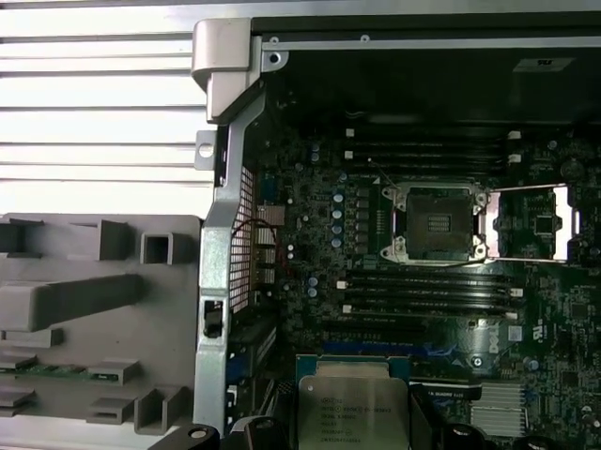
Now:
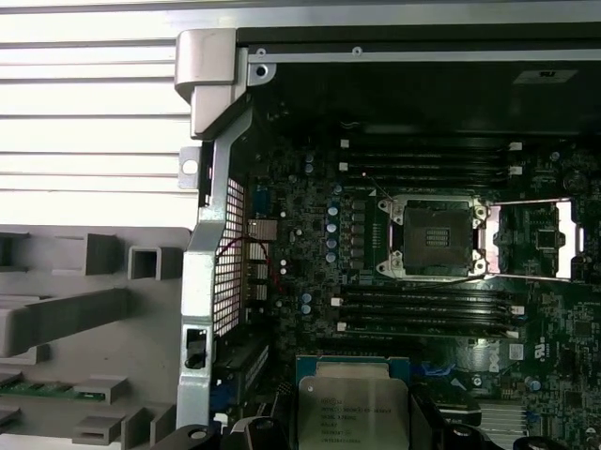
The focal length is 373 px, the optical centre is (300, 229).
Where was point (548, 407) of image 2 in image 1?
[546, 386]
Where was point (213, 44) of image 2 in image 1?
[229, 33]
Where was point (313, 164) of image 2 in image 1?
[319, 153]
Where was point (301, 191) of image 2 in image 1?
[308, 179]
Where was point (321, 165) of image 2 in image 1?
[327, 154]
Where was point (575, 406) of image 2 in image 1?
[571, 385]
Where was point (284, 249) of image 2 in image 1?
[290, 235]
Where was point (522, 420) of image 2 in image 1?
[521, 398]
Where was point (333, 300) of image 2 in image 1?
[339, 283]
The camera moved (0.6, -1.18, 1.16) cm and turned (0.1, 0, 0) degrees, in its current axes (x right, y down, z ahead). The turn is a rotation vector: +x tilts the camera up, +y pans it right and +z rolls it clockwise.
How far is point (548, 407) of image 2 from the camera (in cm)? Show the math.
Same point in image 1: (546, 386)
Lens distortion: small
Corrected for the turn = (546, 386) rotated by (-0.1, 0, 0) degrees = (546, 387)
Shift in y = 387 - 407 = -20 px
Pixels from centre = 387 - 229 = 158 px
Depth = (focal length * move down - pixels from centre * move ahead) / shift = (373 * (-1.18) - 158 * 1.16) / (-20) = (-440.14 - 183.28) / (-20) = -623.42 / (-20) = 31.2 cm
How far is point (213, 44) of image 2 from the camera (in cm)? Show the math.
Same point in image 1: (229, 33)
Lens distortion: small
Corrected for the turn = (229, 33) rotated by (-0.1, 0, 0) degrees = (229, 34)
Shift in x = 229 - 213 = 16 px
Pixels from centre = 229 - 300 = -71 px
Depth = (focal length * move right - pixels from centre * move ahead) / shift = (373 * 0.6 - (-71) * 1.16) / 16 = (223.8 - (-82.36)) / 16 = 306.16 / 16 = 19.1 cm
